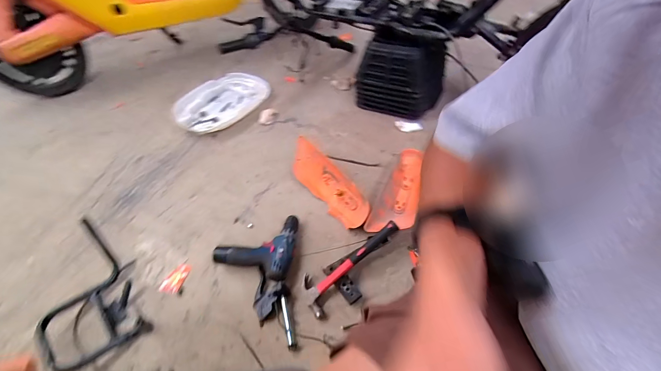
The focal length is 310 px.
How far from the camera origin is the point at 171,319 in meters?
0.711

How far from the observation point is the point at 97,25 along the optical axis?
46.77 inches

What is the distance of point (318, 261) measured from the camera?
77.2 centimetres

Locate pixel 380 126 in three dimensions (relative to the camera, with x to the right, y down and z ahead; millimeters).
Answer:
(172, -204, 1081)

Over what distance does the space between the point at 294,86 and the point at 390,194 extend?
64.2 centimetres

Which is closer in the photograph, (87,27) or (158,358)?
(158,358)

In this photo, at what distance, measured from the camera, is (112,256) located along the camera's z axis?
2.603 ft

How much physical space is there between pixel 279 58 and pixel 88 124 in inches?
30.48

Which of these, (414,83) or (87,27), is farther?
(87,27)

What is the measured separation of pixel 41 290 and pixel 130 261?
21.5 cm

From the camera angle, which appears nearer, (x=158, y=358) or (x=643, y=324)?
(x=643, y=324)

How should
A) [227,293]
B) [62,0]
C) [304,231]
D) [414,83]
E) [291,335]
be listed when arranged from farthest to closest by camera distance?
[62,0]
[414,83]
[304,231]
[227,293]
[291,335]

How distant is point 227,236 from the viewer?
820 millimetres

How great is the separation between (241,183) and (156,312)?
0.407m

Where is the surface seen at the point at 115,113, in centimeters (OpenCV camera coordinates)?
(-82.4, -27.7, 119.8)

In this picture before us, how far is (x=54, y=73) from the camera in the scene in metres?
1.278

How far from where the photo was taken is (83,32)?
117.1cm

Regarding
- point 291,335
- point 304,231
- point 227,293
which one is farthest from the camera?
point 304,231

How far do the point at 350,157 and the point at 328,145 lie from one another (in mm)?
88

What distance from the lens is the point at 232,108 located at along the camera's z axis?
3.829ft

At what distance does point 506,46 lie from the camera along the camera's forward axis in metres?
0.869

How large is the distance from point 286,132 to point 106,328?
2.391 feet

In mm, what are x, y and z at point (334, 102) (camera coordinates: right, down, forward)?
(16, -316, 1182)
